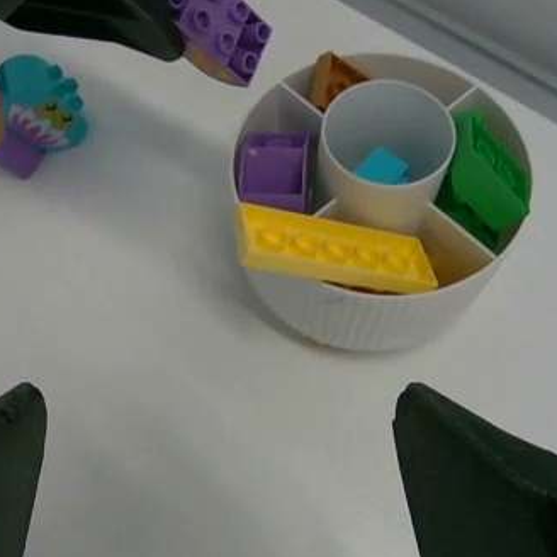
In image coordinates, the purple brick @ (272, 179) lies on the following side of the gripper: right.
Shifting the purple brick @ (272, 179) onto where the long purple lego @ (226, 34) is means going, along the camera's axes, 2.3 cm to the left, 5.9 cm up and 3.1 cm back.
